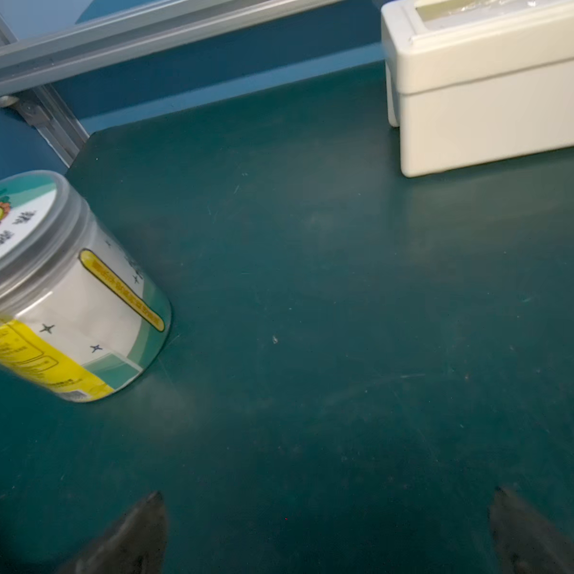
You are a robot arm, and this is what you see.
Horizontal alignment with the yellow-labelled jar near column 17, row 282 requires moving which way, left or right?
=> Left
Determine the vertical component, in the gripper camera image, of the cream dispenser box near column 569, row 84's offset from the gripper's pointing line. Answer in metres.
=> Up 0.108 m
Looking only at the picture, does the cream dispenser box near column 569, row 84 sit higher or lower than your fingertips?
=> Higher
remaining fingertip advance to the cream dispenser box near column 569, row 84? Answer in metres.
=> 0.153 m
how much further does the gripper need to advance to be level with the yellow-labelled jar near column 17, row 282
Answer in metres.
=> 0.056 m
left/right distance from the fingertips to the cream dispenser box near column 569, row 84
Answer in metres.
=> Right 0.138 m
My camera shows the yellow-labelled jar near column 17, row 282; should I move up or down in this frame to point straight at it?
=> Up
